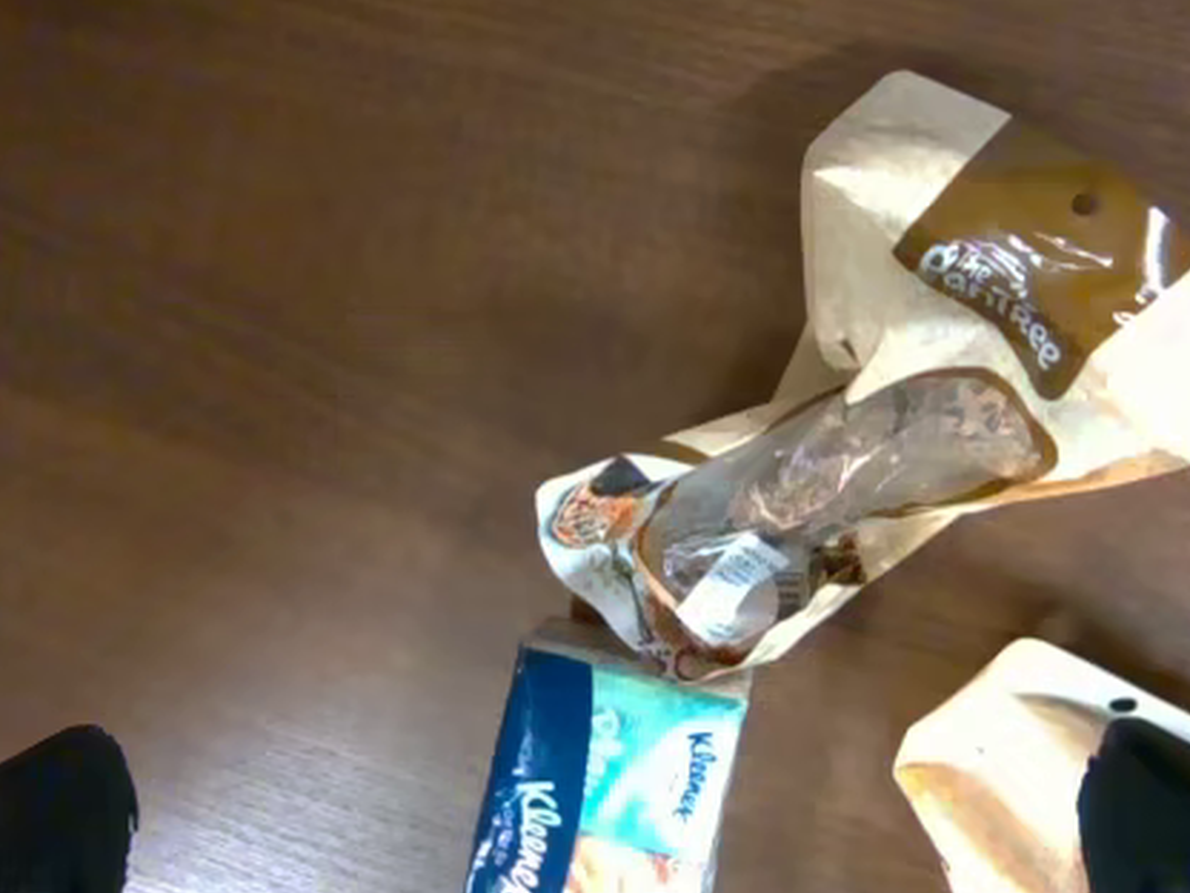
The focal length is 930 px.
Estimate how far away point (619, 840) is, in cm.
28.5
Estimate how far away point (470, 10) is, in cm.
34.7
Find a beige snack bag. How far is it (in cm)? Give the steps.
Location: (1036, 359)
Endpoints: (662, 663), (1135, 190)
Apparent size = √((1135 - 662)² + (663 - 190)²) = 669 px
Real size ≈ 19.9 cm
Depth = focal length · real size / apparent size = 930 · 19.9 / 669 = 27.7 cm
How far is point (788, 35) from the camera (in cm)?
32.6
